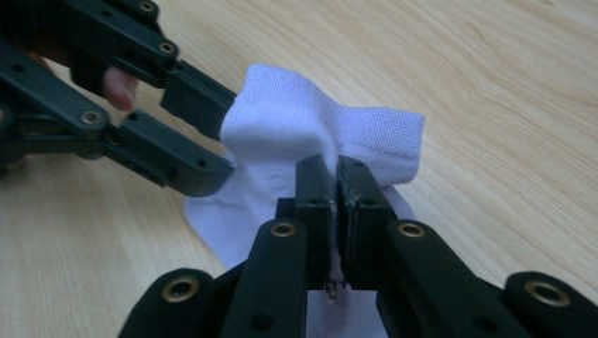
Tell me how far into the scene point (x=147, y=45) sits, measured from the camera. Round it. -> 12 centimetres
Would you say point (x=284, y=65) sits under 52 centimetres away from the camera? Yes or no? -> yes
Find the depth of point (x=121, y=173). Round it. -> 19 centimetres
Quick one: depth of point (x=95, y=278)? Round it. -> 16 centimetres
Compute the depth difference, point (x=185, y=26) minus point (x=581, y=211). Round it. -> 10 centimetres
